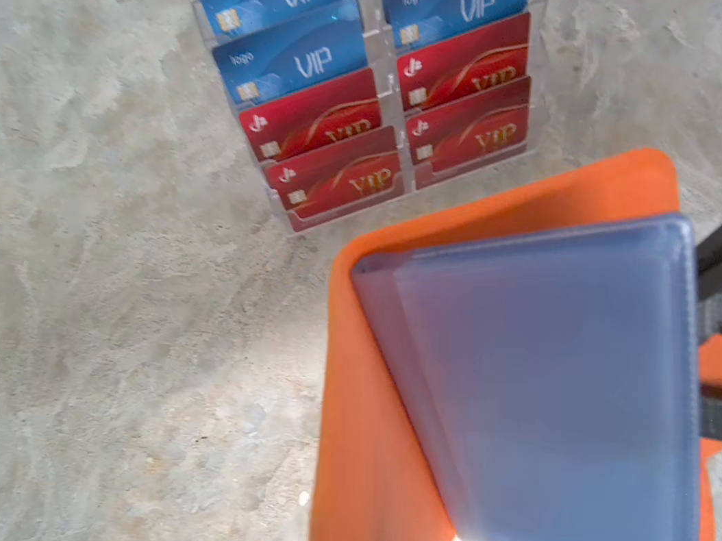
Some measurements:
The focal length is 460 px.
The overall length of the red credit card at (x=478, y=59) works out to 86 mm.
